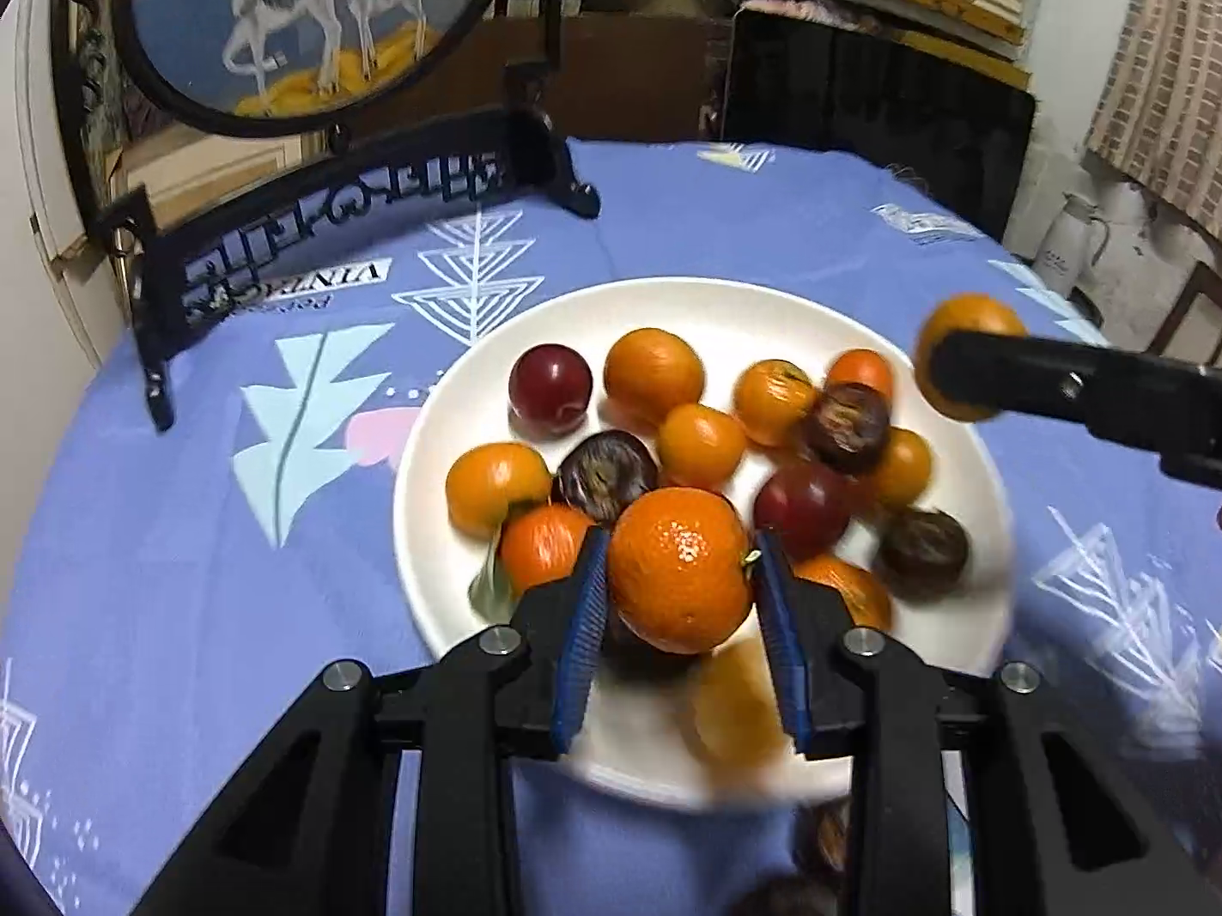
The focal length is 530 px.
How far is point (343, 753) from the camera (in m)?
0.048
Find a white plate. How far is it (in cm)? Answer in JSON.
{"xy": [632, 748], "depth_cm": 13.5}
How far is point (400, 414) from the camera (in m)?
0.245
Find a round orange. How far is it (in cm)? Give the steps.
Pixel: (675, 561)
Opposite edges: (609, 574), (743, 568)
Size in the image = √((743 - 609)² + (574 - 568)²) = 134 px
Actual size ≈ 2.8 cm
Depth = focal length × actual size / size in the image = 530 × 2.8 / 134 = 11.1 cm
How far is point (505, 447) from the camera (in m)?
0.186
